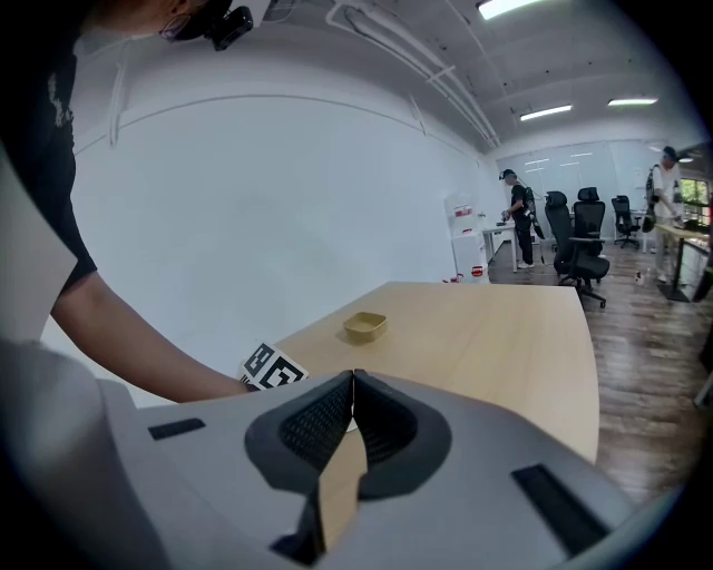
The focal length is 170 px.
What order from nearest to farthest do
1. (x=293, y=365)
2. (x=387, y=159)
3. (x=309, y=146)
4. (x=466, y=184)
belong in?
1. (x=293, y=365)
2. (x=309, y=146)
3. (x=387, y=159)
4. (x=466, y=184)

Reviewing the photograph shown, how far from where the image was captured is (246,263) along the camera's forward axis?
64.1 centimetres

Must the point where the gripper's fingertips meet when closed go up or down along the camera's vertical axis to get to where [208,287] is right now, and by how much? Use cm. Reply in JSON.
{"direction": "up", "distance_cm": 4.4}

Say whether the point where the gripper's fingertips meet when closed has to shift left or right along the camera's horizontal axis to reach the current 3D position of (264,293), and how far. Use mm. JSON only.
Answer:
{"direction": "left", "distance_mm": 397}

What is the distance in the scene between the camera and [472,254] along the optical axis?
60.46 inches

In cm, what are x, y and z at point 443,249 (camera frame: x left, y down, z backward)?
(-89.6, -36.4, -157.3)

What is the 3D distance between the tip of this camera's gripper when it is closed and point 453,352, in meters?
0.39

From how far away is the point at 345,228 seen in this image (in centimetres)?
91.5

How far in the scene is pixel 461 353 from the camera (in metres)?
0.36

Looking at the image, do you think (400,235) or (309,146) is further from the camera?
(400,235)

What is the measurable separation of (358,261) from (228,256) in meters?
0.66

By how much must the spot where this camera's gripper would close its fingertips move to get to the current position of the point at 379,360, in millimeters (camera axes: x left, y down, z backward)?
(-72, 154, -335)

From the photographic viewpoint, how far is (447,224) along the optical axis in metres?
1.61

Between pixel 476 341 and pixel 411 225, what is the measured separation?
108.7cm

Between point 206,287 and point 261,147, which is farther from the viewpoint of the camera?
point 261,147

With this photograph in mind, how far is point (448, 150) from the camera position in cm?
173.5

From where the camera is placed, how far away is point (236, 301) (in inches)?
24.56

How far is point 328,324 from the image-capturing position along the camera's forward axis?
76.3 cm

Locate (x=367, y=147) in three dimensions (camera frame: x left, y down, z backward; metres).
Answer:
(-0.079, -0.963, -0.973)

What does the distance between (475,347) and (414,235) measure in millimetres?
1097

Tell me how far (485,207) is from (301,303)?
3589 millimetres

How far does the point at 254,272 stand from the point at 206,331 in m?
0.33

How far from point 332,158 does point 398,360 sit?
1058 mm

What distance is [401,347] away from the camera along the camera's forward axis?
0.46m

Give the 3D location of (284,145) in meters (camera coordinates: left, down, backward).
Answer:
(0.365, -0.722, -0.674)

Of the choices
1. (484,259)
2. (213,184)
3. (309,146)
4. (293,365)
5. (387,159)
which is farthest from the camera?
(484,259)
